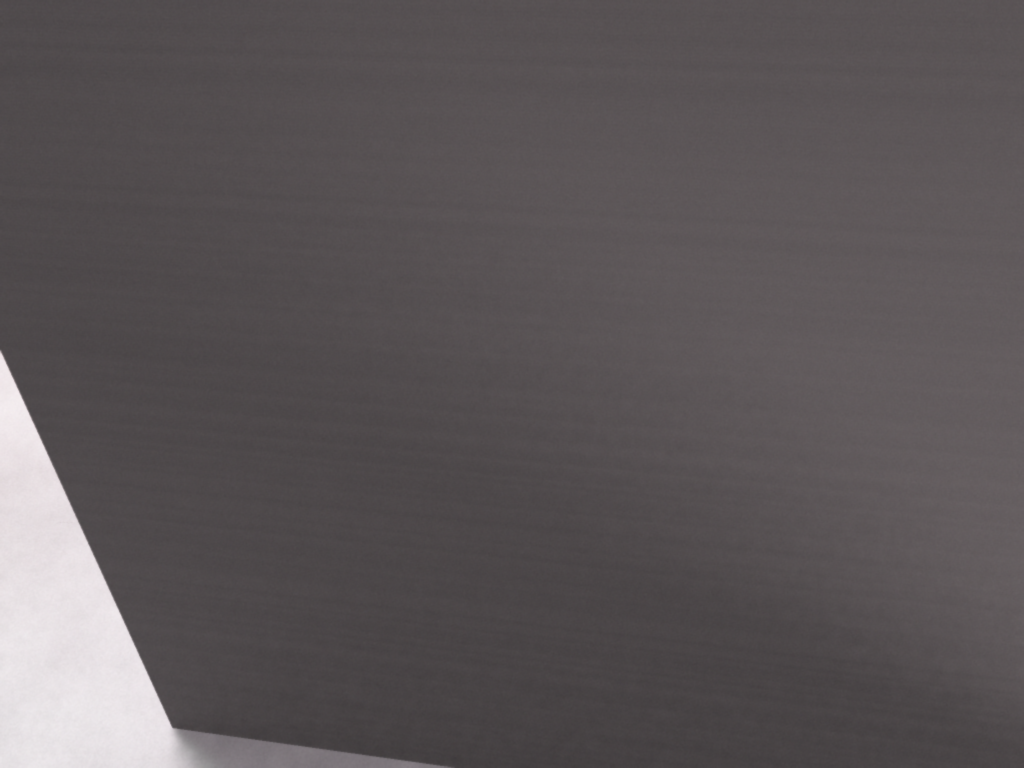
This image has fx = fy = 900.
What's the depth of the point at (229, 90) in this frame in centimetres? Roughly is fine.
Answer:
13 cm.
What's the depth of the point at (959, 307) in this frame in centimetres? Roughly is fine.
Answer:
14 cm.
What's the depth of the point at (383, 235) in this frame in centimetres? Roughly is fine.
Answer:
14 cm.
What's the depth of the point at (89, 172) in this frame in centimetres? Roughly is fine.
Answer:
14 cm.
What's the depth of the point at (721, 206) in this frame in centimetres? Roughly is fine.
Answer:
13 cm.
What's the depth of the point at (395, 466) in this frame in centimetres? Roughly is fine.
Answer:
17 cm.
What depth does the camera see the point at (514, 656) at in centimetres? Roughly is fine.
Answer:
21 cm.
